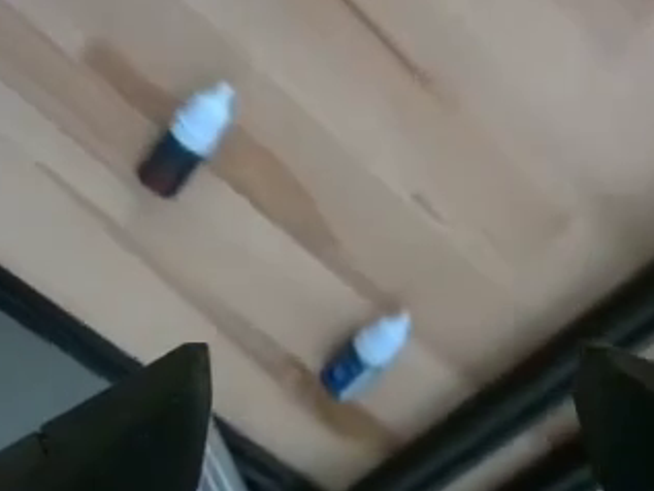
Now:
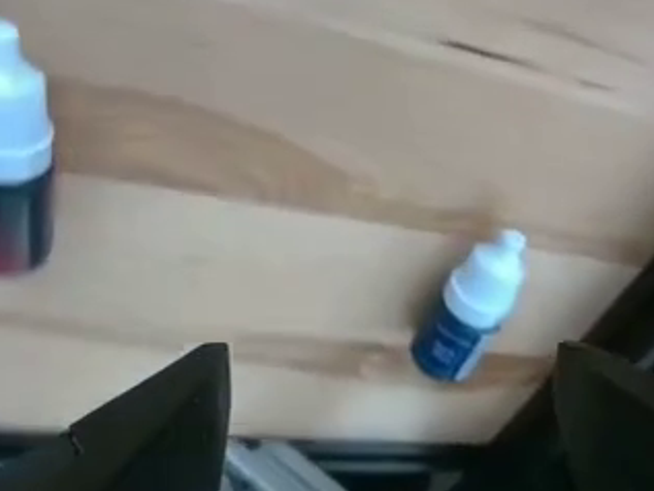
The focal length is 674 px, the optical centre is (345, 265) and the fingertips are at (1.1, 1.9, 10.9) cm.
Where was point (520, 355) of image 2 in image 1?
[381, 422]
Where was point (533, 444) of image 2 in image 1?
out of view
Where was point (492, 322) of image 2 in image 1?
[376, 363]
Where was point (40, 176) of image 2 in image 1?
[204, 155]
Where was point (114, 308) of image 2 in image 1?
[178, 254]
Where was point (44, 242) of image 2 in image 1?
[178, 187]
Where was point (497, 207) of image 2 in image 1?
[405, 298]
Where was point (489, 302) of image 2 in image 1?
[378, 349]
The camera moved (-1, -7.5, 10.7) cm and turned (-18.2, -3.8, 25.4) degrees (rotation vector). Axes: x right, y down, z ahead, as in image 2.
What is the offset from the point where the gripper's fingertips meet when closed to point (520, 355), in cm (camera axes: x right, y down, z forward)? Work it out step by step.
Match in image 1: (381, 422)
Lens distortion: small
Without the rotation = (381, 422) rotated by (18.2, 3.8, -25.4) degrees = (441, 172)
Shift in y = 172 - 355 = -183 px
Pixels from centre = 172 - 265 = -93 px
Depth = (focal length * move down - pixels from centre * move ahead) / shift = (674 * (-7.5) - (-93) * 10.7) / (-183) = (-5055 - (-995.1)) / (-183) = -4059.9 / (-183) = 22.2 cm
Right of the camera = (x - centre x) * depth / focal length = (520 - 345) * 22.2 / 674 = 5.8 cm
Down from the camera = (y - centre y) * depth / focal length = (355 - 265) * 22.2 / 674 = 3.0 cm
From the fingertips = (right, down, depth) - fingertips = (5.8, 3.0, 22.2) - (1.1, 1.9, 10.9) = (4.7, 1.1, 11.3) cm
Between the fingers? no
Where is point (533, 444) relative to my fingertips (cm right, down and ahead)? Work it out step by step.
Match in image 1: out of view, so can't triangulate
Depth ≈ 24.5 cm
Right of the camera = (x - centre x) * depth / focal length = (533 - 345) * 24.5 / 674 = 6.8 cm
Down from the camera = (y - centre y) * depth / focal length = (444 - 265) * 24.5 / 674 = 6.5 cm
From the fingertips = (right, down, depth) - fingertips = (6.8, 6.5, 24.5) - (1.1, 1.9, 10.9) = (5.7, 4.6, 13.6) cm
Between the fingers? no
